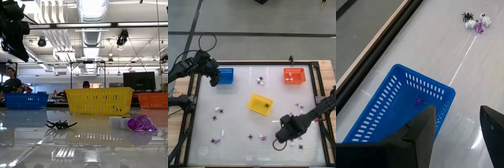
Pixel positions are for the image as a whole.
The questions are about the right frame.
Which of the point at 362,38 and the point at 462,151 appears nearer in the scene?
the point at 462,151

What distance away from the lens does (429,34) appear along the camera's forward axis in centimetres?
34.8

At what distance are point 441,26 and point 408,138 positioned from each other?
33.5cm

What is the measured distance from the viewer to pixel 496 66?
0.30 m

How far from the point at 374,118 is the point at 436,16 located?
0.882 ft

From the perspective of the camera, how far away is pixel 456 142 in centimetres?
26.1

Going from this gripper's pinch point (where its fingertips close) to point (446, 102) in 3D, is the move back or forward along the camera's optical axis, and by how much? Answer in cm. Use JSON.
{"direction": "forward", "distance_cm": 15.7}

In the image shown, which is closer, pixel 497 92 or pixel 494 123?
pixel 494 123

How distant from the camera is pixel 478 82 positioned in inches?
11.67

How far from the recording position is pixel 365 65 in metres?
0.32

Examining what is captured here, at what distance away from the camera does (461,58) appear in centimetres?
31.9

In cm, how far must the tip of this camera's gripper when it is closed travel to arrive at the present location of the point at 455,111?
18.2

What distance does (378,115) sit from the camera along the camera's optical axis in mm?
271

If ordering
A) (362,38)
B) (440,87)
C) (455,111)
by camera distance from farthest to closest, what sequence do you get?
(362,38) > (455,111) > (440,87)

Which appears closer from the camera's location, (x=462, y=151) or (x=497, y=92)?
(x=462, y=151)

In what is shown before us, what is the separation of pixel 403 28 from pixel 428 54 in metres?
0.09

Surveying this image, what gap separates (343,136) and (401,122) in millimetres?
102

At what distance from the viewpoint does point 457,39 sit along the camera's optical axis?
0.34 metres

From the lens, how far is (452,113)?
280mm

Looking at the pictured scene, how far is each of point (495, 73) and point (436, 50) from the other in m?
0.14

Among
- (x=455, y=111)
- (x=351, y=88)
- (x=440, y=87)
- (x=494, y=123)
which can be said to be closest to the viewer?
(x=494, y=123)

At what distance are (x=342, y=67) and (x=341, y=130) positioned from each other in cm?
114.5

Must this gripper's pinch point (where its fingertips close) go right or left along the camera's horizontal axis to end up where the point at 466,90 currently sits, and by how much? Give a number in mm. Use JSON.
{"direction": "right", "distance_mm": 64}

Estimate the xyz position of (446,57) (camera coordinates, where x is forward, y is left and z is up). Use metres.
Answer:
(0.323, -0.058, 0.057)

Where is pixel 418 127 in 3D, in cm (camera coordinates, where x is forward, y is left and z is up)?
(7.2, 0.1, -2.1)

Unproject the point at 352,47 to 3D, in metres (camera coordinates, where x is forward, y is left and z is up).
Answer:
(1.386, 0.565, 0.310)

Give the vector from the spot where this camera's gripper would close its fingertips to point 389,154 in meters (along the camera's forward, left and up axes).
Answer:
(-0.068, 0.035, 0.003)
